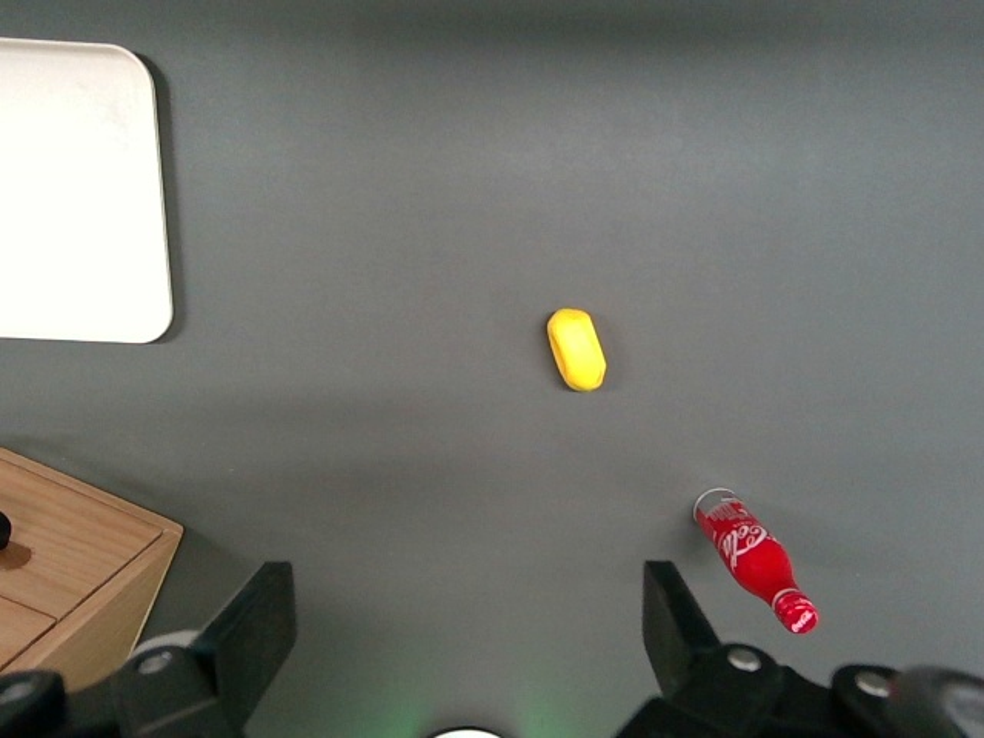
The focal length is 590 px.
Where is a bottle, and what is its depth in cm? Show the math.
Position in the image: (757, 560)
Edge pixels: (737, 580), (778, 541)
Size in the image = √((778 - 737)² + (580 - 541)²) = 57 px
Actual size ≈ 5.1 cm
Depth = focal length · actual size / size in the image = 590 · 5.1 / 57 = 52.8 cm
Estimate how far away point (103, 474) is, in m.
0.615
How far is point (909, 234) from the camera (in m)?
0.571
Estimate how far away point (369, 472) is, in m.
0.618
